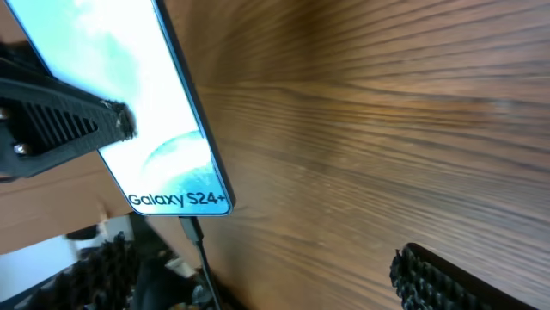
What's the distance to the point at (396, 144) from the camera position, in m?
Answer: 0.198 m
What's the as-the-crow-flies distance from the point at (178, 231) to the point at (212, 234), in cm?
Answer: 19.4 cm
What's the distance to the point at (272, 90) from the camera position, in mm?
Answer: 282 mm
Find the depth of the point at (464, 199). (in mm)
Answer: 173 mm
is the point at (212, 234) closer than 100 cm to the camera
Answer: yes
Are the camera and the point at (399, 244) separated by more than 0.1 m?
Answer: yes
